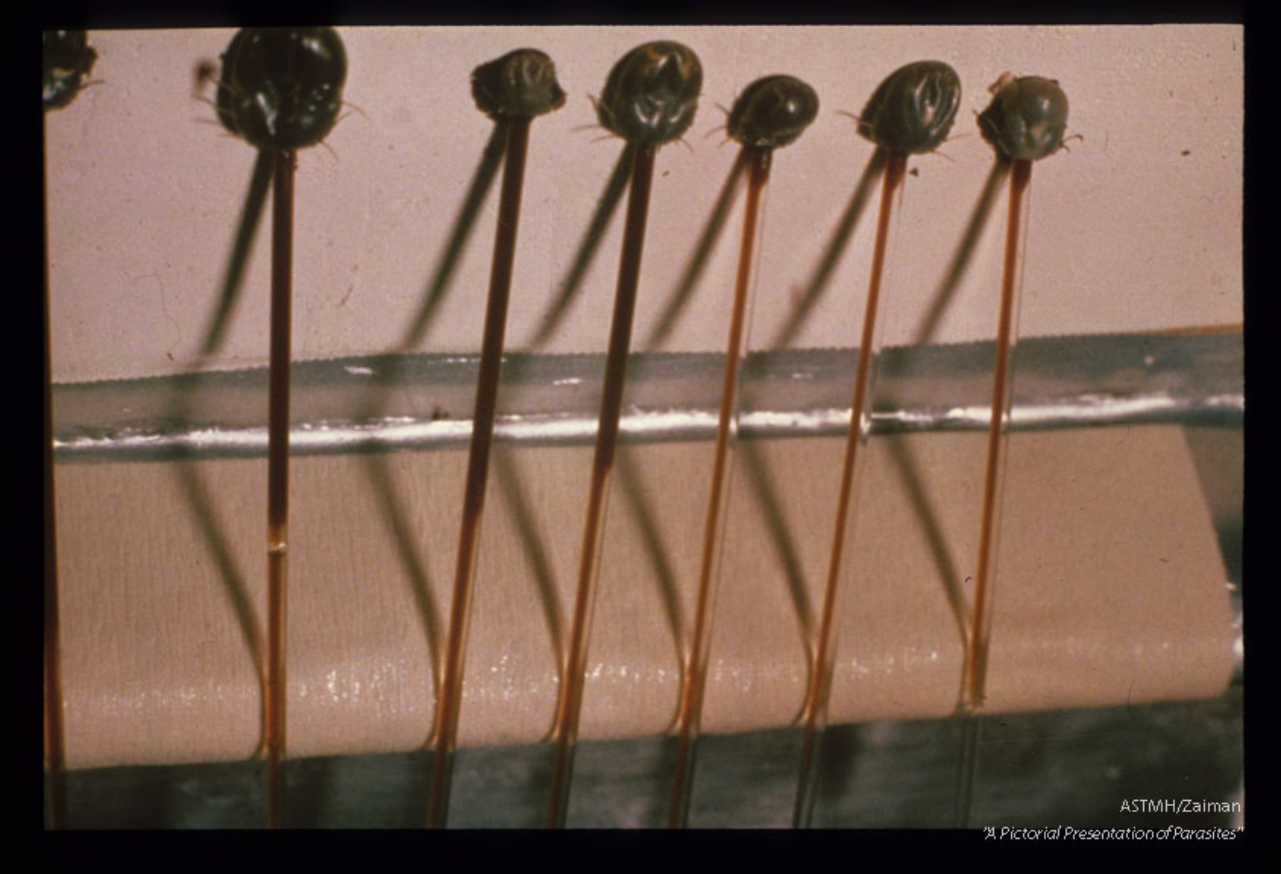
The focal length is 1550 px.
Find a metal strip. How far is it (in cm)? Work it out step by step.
Location: (654, 398)
Opposite edges: (62, 416), (1237, 380)
Apparent size = sqrt((1237 - 62)^2 + (416 - 380)^2) = 1176 px
Actual size ≈ 8.3 cm
Depth = focal length * actual size / apparent size = 1550 * 8.3 / 1176 = 10.9 cm
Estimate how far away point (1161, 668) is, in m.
0.107
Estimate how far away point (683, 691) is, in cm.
10.4
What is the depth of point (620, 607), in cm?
10.6
